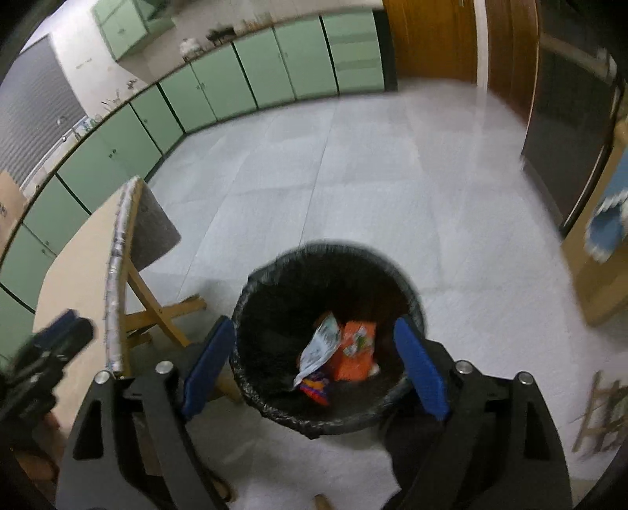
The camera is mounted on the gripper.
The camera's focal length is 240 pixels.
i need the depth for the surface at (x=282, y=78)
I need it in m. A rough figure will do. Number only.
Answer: 1.52
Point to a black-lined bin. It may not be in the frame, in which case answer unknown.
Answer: (x=327, y=334)
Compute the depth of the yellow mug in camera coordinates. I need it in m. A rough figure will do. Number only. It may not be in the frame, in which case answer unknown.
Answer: unknown
